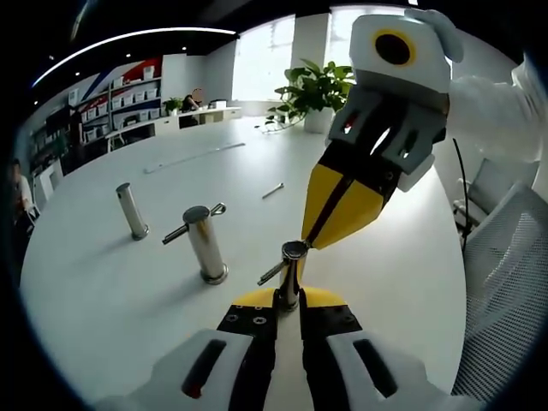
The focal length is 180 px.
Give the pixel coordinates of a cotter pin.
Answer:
(271, 272)

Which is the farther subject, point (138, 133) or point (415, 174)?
point (138, 133)

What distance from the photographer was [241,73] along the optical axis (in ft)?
10.293

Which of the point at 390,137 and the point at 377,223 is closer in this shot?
the point at 390,137

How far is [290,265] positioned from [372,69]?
0.140 m

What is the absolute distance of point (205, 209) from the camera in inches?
4.52

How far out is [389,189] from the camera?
0.304 ft

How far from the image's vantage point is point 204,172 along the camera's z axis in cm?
32.2

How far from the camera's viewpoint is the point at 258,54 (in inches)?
105.38

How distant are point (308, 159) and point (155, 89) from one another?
17.449 ft

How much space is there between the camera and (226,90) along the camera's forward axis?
11.811ft

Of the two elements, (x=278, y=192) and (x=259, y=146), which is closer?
(x=278, y=192)

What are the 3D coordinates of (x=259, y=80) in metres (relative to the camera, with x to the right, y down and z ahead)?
(-0.534, -2.592, 2.957)

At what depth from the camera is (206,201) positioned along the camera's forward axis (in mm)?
240

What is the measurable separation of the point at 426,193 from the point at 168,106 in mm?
3491

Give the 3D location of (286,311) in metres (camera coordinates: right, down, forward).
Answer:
(0.001, 0.079, 0.124)

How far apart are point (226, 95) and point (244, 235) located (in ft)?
15.456

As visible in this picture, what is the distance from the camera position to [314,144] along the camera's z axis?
0.568 meters
